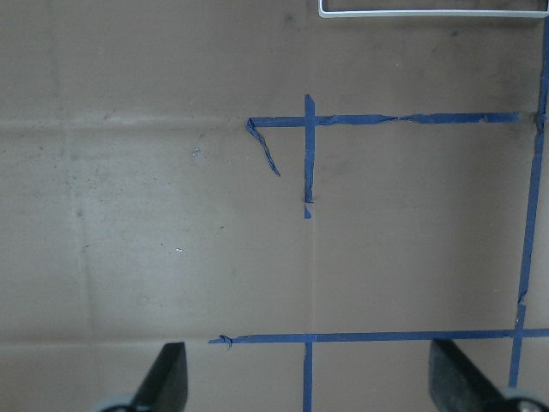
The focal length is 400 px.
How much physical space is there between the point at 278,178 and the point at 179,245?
130 mm

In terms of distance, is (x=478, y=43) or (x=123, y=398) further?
(x=123, y=398)

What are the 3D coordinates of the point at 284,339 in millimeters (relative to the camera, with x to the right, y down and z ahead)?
(6, 156, 455)

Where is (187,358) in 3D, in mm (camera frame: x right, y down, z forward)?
(-106, 179, 459)

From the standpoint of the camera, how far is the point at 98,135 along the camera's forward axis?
1.343 feet

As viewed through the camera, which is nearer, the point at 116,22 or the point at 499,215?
the point at 116,22

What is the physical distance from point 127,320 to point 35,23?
323mm

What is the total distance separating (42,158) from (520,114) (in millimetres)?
499

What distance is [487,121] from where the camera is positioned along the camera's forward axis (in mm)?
411

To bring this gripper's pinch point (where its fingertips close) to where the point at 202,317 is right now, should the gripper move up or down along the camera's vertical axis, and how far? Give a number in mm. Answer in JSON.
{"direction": "down", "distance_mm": 68}

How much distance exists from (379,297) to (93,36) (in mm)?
406

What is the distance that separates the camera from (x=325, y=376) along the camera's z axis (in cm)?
46.4

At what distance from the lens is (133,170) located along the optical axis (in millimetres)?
417

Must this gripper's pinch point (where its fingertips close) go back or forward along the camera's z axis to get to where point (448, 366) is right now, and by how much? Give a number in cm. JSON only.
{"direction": "back", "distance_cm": 3.0}

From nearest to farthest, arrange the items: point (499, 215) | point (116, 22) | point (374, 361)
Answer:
point (116, 22) → point (499, 215) → point (374, 361)

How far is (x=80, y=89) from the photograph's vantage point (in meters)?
0.401

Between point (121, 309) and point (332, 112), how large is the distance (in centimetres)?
31.7

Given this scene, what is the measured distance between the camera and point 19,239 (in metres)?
0.428

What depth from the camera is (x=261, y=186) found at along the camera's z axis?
422 mm

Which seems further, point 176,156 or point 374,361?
point 374,361

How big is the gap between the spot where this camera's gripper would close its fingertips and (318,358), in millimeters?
325

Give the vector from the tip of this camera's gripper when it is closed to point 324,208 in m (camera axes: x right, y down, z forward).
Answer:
(0.038, -0.055, 0.267)

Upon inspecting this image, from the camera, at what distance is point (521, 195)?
42.6cm

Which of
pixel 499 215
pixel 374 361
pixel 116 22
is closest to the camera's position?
pixel 116 22

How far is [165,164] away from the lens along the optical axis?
16.38 inches

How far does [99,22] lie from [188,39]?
89 millimetres

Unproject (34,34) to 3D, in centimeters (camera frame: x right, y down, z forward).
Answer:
(-24.2, -16.7, 39.0)
